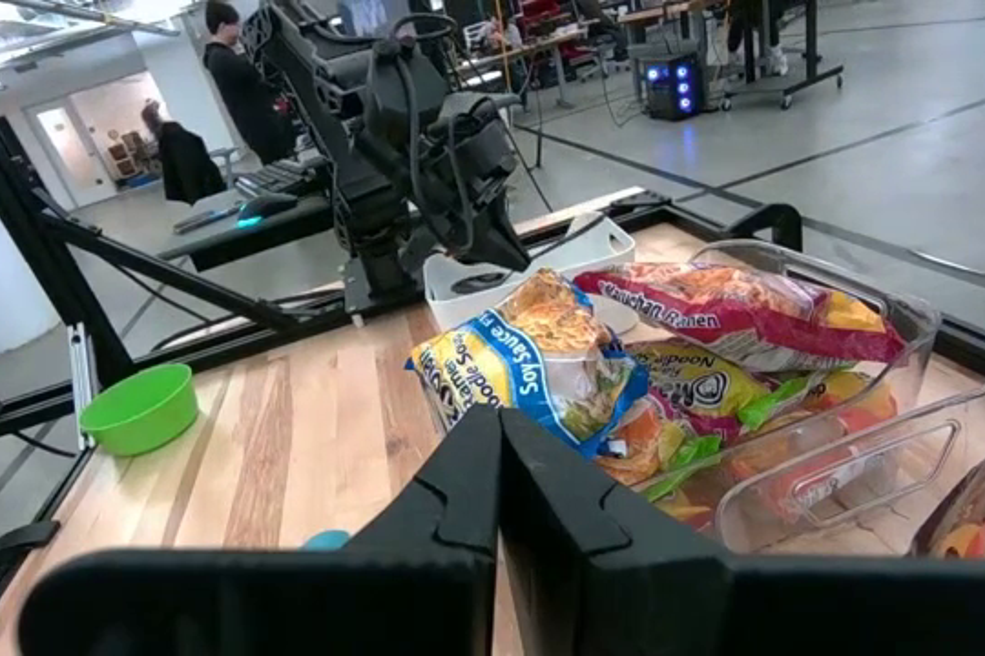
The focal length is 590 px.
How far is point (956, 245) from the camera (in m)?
2.159
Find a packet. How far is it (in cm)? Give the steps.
Position in the image: (781, 325)
Edges: (728, 358), (750, 269)
Size in the image = √((750 - 728)² + (358 - 269)²) = 92 px
Real size ≈ 4.5 cm
Depth = focal length × real size / size in the image = 590 × 4.5 / 92 = 28.9 cm
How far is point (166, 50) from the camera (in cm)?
468.1
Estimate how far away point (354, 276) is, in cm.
82.6
